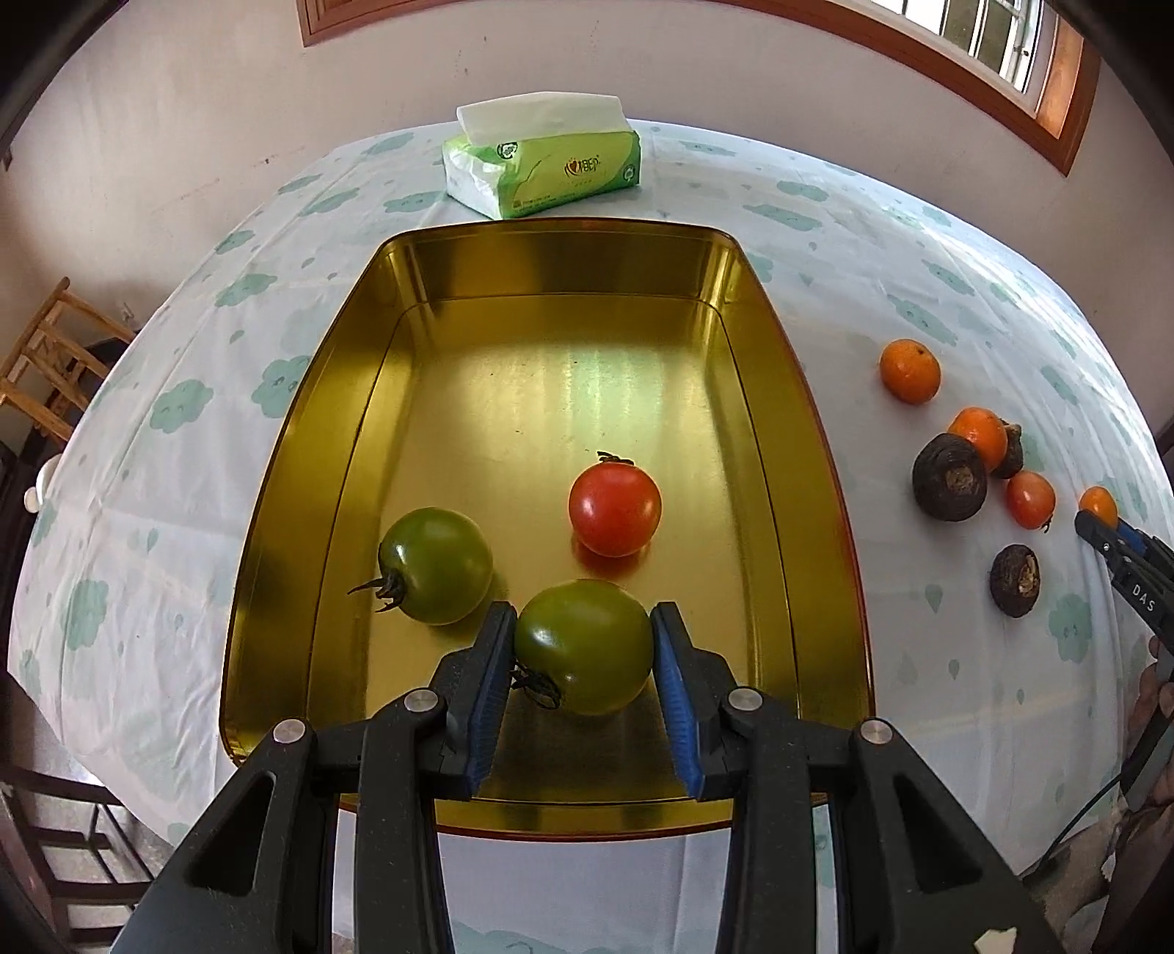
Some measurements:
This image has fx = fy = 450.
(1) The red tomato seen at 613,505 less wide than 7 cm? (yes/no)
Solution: Yes.
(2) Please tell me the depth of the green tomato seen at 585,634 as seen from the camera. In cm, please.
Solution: 10.6 cm.
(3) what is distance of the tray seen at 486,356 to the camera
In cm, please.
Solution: 20.7 cm.
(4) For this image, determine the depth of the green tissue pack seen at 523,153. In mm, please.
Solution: 240 mm.
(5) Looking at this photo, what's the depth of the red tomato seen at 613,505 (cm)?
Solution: 14.2 cm.
